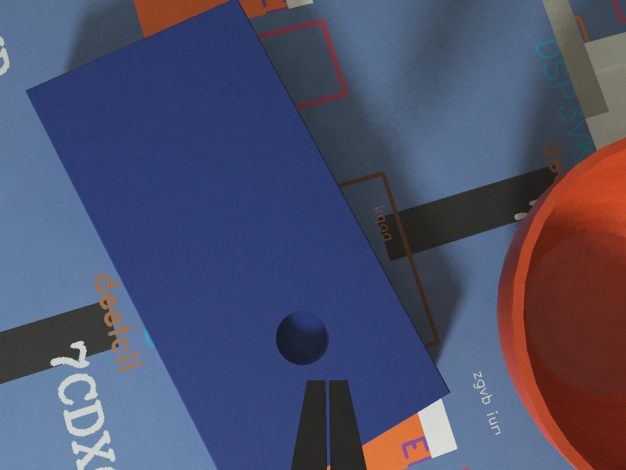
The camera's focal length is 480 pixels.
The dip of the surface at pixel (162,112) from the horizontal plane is 0°.
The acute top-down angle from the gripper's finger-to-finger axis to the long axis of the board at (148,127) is 63°.
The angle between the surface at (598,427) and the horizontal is 50°.
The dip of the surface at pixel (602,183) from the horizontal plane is 60°.
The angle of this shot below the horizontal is 82°.
